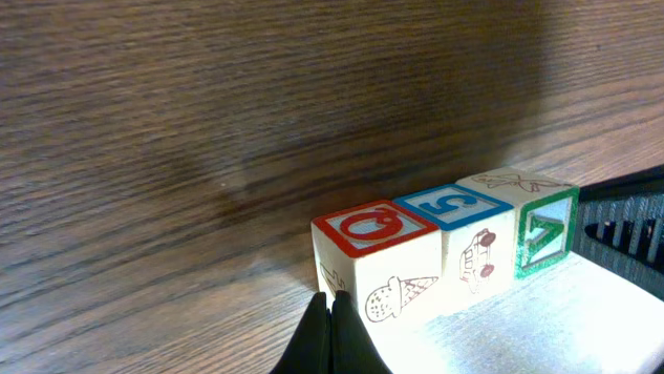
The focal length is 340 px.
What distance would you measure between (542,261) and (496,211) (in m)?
0.04

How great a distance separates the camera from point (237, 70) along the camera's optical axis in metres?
0.09

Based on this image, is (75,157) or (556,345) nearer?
(75,157)

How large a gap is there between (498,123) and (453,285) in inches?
3.08

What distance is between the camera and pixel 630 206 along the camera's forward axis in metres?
0.12

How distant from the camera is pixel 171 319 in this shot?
98mm

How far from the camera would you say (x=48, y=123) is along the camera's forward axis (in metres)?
0.07

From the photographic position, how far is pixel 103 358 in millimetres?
92

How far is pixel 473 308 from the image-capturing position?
17.1cm

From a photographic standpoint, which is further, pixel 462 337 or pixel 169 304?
pixel 462 337

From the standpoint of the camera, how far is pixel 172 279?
0.314ft

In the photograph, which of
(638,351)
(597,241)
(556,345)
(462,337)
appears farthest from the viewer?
(638,351)

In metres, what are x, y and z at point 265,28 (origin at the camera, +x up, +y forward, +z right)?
(0.042, 0.092, -0.018)

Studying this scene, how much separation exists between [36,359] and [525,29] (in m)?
0.20

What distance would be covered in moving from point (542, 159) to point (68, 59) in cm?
18.9

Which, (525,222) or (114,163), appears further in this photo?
(525,222)

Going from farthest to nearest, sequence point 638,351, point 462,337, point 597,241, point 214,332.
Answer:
1. point 638,351
2. point 462,337
3. point 597,241
4. point 214,332

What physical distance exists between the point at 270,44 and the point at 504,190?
0.10 meters

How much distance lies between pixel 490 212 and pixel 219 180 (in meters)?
0.08

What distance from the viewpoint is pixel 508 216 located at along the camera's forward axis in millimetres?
110

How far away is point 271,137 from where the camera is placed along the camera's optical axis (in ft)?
0.33

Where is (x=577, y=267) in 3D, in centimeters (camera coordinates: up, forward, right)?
(-5.2, 21.8, 16.0)

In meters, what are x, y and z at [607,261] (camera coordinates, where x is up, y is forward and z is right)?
(-0.028, 0.126, 0.104)
